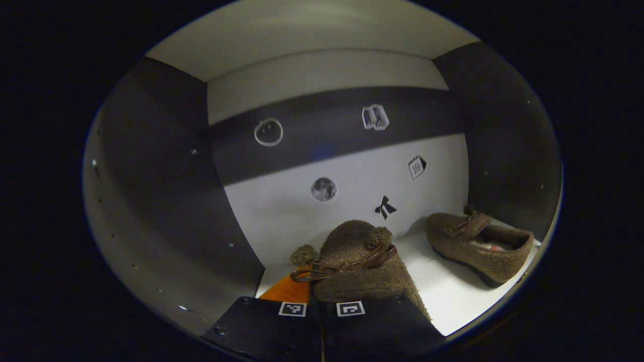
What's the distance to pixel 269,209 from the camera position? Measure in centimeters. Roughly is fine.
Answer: about 25 cm
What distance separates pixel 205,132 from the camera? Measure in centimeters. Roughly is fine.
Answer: about 20 cm
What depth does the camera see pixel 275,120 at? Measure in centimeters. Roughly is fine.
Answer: about 22 cm
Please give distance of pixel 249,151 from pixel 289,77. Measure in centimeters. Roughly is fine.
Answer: about 15 cm
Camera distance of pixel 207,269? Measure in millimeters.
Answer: about 128 mm
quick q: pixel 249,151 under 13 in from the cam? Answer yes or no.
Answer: yes
